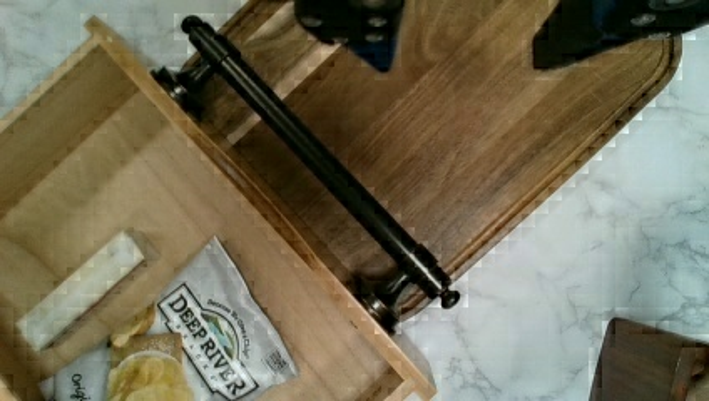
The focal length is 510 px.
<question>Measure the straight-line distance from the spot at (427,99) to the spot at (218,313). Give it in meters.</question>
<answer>Somewhere around 0.254 meters.</answer>
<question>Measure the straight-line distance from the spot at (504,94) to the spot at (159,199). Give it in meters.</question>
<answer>Somewhere around 0.314 meters.</answer>
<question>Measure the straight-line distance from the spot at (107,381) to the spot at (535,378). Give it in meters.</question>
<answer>Somewhere around 0.346 meters.</answer>
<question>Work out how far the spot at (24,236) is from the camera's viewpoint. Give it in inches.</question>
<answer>17.8 inches.</answer>
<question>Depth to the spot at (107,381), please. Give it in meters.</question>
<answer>That's 0.393 meters.</answer>
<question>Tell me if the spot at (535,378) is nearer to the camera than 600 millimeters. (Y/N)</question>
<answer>Y</answer>
